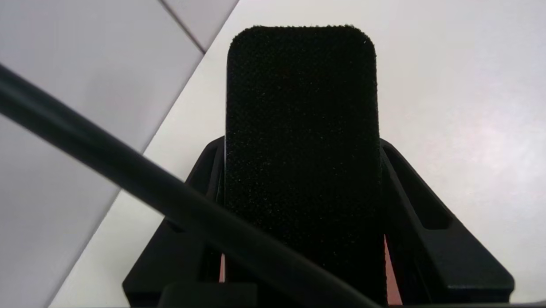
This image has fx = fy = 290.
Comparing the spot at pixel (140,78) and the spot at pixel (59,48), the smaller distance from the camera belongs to the spot at pixel (59,48).
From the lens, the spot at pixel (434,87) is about 25.1 cm away.
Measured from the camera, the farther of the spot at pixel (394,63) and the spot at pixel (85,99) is the spot at pixel (394,63).
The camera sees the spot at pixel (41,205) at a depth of 22.4 cm.
